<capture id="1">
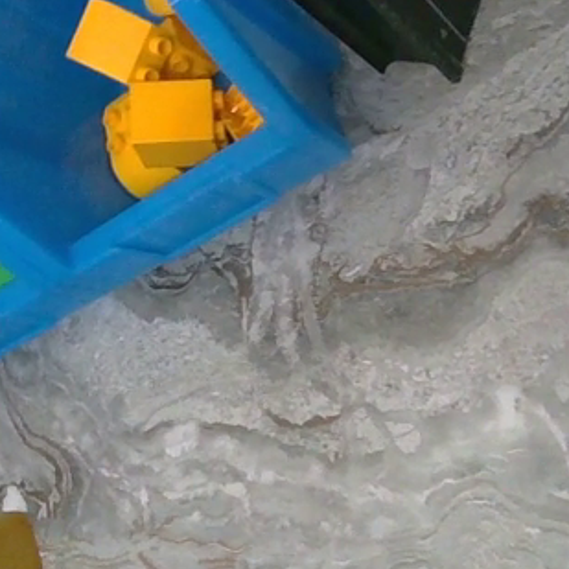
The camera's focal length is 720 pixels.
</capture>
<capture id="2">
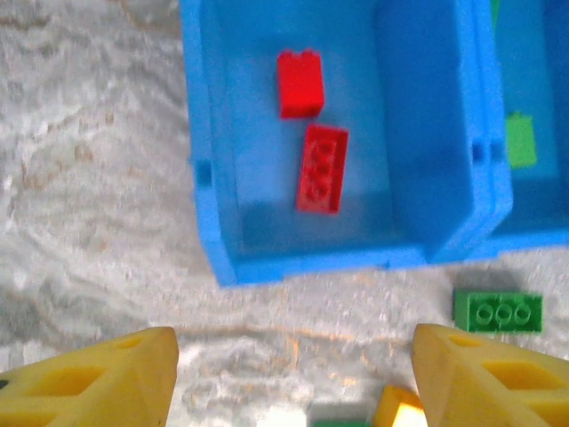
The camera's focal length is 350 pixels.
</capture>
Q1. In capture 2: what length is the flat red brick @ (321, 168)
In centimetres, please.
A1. Approximately 6.6 centimetres

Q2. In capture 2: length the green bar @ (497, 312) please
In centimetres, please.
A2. Approximately 6.7 centimetres

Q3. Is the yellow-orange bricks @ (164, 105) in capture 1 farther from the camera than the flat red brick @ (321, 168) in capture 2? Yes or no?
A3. Yes

